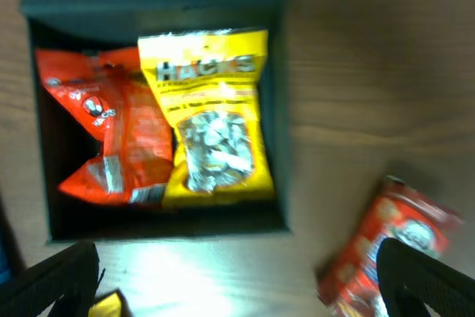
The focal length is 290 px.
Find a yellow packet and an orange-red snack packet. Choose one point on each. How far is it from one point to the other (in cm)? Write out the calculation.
Yellow packet: at (201, 65), depth ≈ 25.3 cm
Orange-red snack packet: at (96, 84), depth ≈ 24.4 cm
Difference across the image ≈ 9.2 cm
Depth difference = 25.3 − 24.4 = 0.9 cm
Distance = √(difference across the image² + depth difference²) = √(9.2² + 0.9²) = 9.2 cm
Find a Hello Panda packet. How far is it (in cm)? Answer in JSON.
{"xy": [405, 217], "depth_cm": 26.4}
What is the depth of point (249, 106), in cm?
26.1
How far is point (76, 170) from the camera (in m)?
0.268
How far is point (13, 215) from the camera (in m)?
0.305
